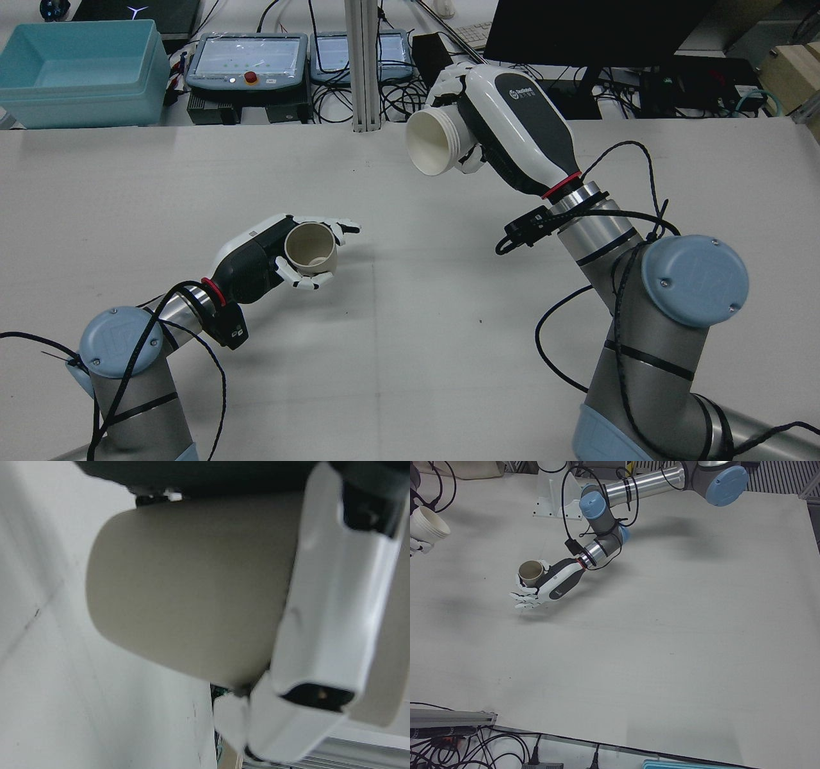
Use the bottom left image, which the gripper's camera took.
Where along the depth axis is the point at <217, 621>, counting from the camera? 11.0 cm, roughly.
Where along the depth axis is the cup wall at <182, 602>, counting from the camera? 11.5 cm, roughly.
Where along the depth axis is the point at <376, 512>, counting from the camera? 7.2 cm, roughly.
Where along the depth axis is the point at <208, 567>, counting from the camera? 11.1 cm, roughly.
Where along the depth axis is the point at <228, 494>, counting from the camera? 10.7 cm, roughly.
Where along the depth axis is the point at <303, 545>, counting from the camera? 8.0 cm, roughly.
